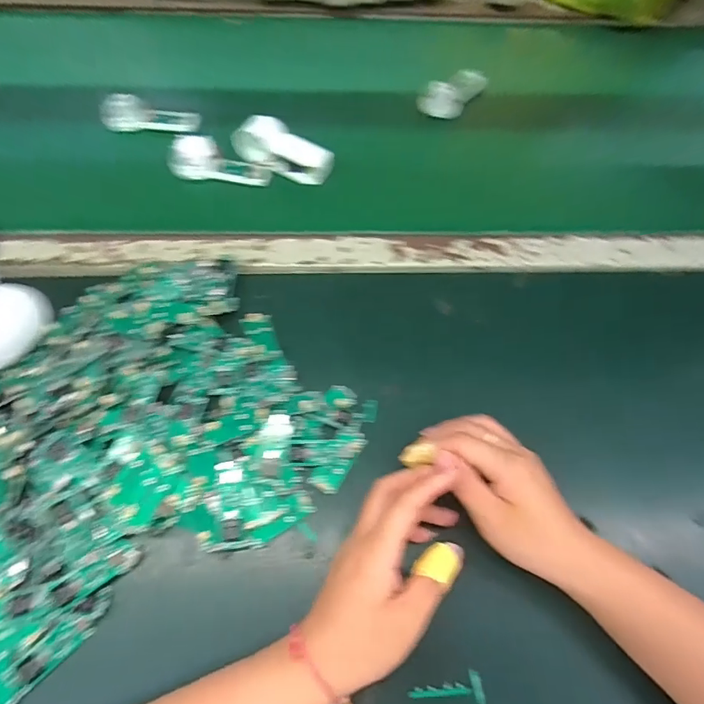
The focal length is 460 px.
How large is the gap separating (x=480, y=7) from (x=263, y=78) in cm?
34.3

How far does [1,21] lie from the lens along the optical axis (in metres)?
0.640

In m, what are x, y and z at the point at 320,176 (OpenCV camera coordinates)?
(-0.034, -0.191, 0.504)

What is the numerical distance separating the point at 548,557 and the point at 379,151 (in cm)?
69.0

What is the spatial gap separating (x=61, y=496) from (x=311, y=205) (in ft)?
2.014

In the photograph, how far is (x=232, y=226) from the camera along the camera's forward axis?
2.555ft

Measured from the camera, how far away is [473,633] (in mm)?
306

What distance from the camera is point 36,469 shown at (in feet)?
1.072

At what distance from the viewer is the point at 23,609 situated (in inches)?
11.92

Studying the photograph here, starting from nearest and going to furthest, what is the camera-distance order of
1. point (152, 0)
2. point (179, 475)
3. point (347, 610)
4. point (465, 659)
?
1. point (347, 610)
2. point (465, 659)
3. point (179, 475)
4. point (152, 0)

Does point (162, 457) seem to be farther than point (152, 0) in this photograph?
No

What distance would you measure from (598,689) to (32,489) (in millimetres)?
400

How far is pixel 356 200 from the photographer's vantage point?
82.1 centimetres

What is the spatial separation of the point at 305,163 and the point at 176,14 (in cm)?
40.3

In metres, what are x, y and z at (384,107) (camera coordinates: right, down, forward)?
(0.053, -0.406, 0.770)

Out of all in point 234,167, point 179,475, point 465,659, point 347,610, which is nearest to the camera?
point 347,610

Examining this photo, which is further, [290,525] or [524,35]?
[524,35]

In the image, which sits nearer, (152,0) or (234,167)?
(234,167)

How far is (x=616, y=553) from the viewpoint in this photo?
30.6cm

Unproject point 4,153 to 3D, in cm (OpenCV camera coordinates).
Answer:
(-39.2, -22.4, 52.4)

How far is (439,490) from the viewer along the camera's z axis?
11.56 inches

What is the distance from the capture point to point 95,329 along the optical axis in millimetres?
398

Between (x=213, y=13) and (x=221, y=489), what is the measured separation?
0.692 meters
